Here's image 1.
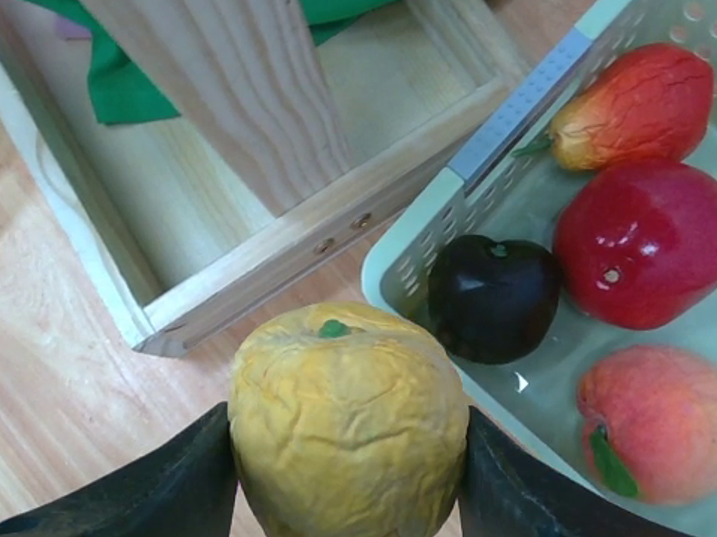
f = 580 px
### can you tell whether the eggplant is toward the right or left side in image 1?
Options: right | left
right

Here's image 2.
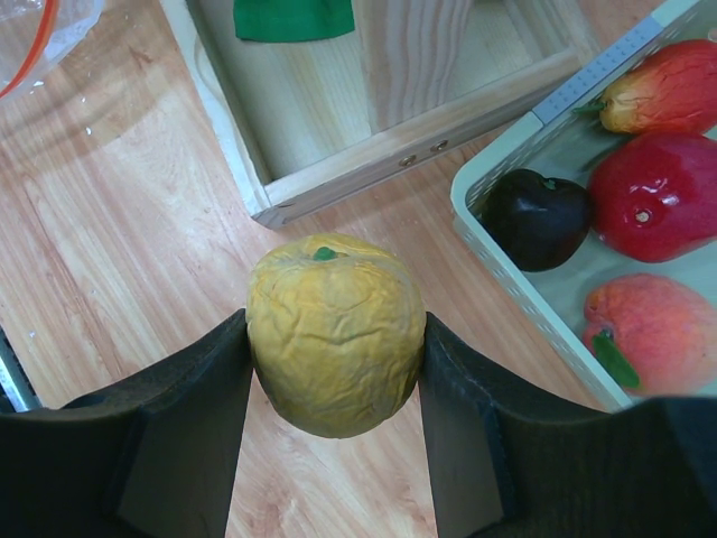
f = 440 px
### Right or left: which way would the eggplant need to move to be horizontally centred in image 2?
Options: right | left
left

